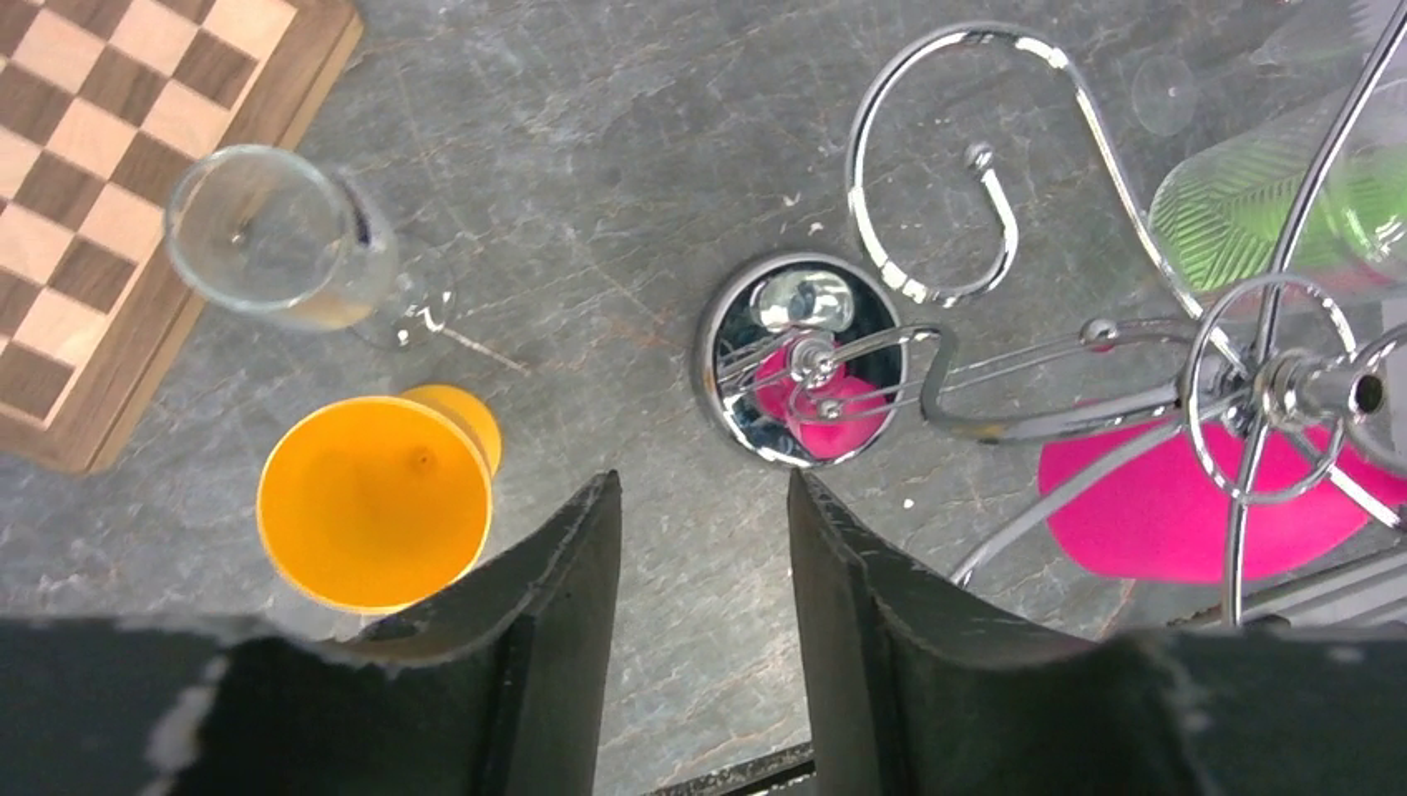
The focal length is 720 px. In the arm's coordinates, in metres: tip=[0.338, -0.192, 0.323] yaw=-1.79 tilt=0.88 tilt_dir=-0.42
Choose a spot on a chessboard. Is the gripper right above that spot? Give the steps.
Chessboard: at (143, 82)
Where the gripper would land: (595, 419)
Error right in the image ~ -0.230 m
Error up in the image ~ 0.176 m
Image right, in the arm's axes = (cos(yaw), sin(yaw)) = (cos(-1.79), sin(-1.79)) = (-0.217, -0.976)
Image up, in the arm's axes = (-sin(yaw), cos(yaw)) = (0.976, -0.217)
Move = error right * image right + error up * image up = -0.230 * (-0.217, -0.976) + 0.176 * (0.976, -0.217) = (0.222, 0.186) m
Goal = tip + move = (0.338, -0.192) + (0.222, 0.186) = (0.560, -0.006) m
Length of the move = sqrt(0.222**2 + 0.186**2) = 0.290 m
Lined up (within 0.02 m)? 0.290 >= 0.02, so no
